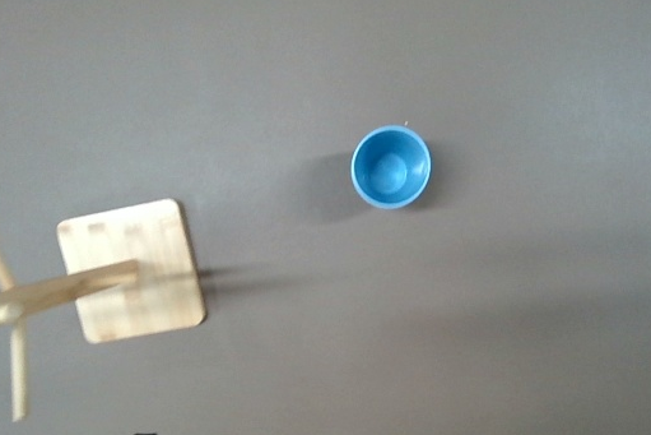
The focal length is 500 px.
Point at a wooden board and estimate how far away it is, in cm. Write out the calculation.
Location: (144, 232)
Edges: (118, 210), (144, 335)
Span in the image = sqrt((144 - 118)^2 + (335 - 210)^2) = 128 px
True span ≈ 16.1 cm
Depth = focal length * true span / span in the image = 500 * 16.1 / 128 = 62.9 cm
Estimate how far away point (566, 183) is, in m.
0.584
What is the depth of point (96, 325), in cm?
63.6
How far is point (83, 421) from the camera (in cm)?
66.8
